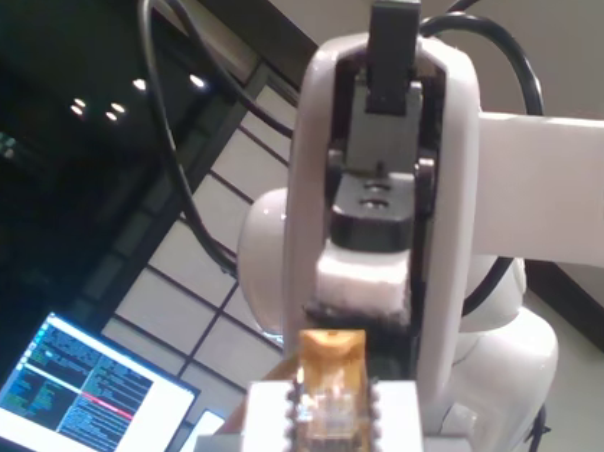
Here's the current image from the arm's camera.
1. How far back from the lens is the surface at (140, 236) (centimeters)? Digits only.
280.0
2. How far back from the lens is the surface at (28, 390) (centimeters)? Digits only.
204.0
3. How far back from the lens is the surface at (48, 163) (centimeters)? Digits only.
275.3
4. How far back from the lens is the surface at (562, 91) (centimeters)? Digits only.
271.0
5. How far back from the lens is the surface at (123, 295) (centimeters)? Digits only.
268.0
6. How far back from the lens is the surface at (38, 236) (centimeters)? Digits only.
271.6
